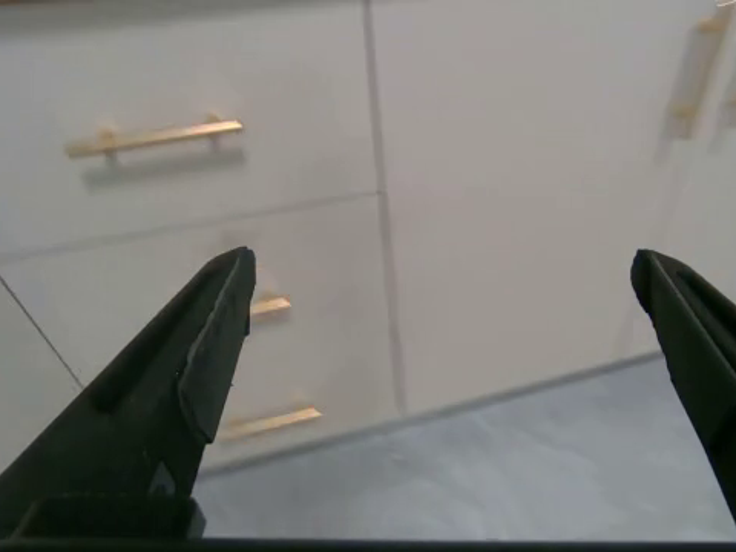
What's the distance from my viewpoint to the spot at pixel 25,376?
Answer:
26.4 in.
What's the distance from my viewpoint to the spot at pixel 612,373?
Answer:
41.6 in.
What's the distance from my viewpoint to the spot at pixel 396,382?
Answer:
33.4 in.
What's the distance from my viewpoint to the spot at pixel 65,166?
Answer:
20.3 in.
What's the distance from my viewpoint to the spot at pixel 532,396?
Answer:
40.5 in.
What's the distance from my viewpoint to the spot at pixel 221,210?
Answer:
22.8 in.
